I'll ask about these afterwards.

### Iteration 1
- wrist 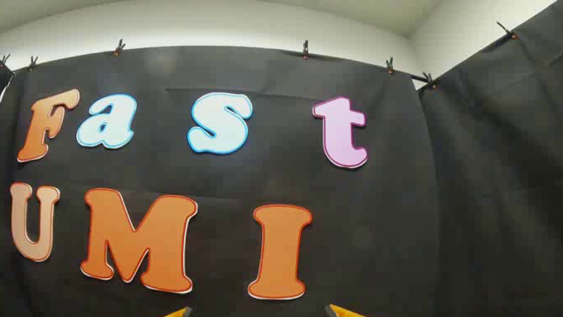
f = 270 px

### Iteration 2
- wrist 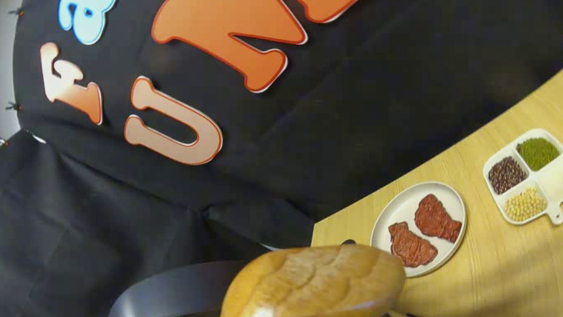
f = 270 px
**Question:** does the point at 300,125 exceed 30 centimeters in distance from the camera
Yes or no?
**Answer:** yes

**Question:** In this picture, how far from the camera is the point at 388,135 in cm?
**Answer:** 54.2

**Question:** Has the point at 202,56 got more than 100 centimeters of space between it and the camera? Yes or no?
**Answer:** no

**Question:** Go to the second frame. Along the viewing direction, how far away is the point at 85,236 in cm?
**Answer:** 64.7

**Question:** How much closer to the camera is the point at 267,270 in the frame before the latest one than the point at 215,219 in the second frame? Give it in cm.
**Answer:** 20.4

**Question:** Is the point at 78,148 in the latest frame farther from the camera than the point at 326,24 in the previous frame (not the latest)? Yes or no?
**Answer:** no

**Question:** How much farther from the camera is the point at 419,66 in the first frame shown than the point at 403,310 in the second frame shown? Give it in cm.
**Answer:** 204.8

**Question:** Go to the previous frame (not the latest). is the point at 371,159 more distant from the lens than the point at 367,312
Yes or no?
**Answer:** yes

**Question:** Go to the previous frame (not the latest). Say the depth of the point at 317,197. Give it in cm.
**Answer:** 73.8

